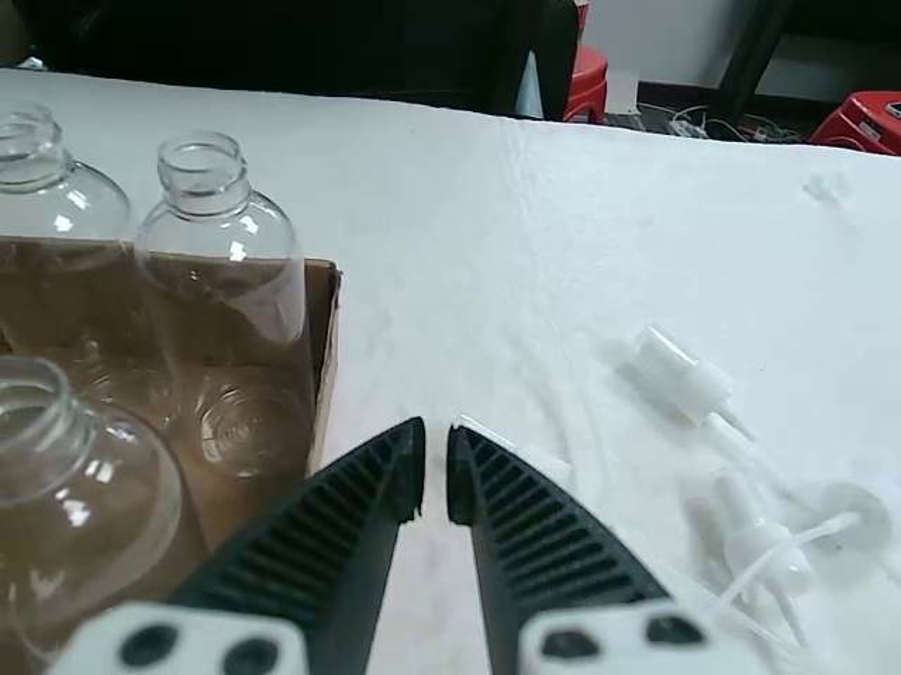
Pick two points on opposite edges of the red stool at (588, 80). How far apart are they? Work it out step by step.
Actual size ≈ 13.1 cm
Edge pixels: (584, 111), (593, 48)
Apparent size = √((593 − 584)² + (111 − 48)²) = 64 px
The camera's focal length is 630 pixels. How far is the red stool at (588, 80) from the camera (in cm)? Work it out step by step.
Distance from the camera = focal length × actual size ÷ apparent size = 630 × 13.1 ÷ 64 = 129.0 cm
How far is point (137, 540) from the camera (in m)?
0.110
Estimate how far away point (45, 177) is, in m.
0.146
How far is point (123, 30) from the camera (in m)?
0.506
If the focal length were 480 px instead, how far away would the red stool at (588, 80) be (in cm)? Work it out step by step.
Distance from the camera = focal length × actual size ÷ apparent size = 480 × 13.1 ÷ 64 = 98.2 cm
